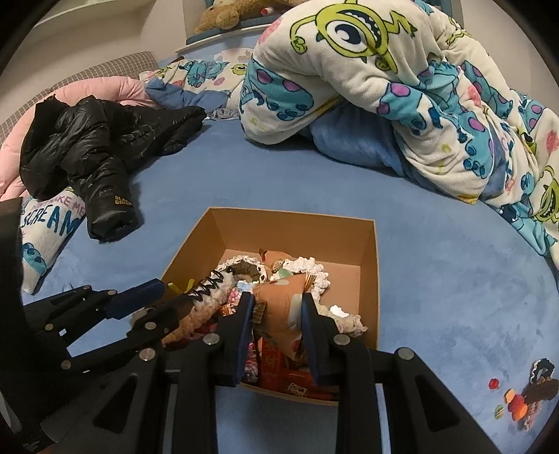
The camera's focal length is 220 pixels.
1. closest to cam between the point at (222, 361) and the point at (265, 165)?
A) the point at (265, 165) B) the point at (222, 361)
B
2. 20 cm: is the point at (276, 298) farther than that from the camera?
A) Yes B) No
B
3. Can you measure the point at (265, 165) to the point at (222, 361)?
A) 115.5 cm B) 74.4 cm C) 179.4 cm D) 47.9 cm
D
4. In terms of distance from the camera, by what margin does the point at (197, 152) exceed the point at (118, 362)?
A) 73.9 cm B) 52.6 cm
B
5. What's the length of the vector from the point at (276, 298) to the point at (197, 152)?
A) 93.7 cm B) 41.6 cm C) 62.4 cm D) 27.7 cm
C
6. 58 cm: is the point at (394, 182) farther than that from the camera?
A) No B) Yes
A
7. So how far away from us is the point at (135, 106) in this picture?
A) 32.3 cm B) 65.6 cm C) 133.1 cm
B
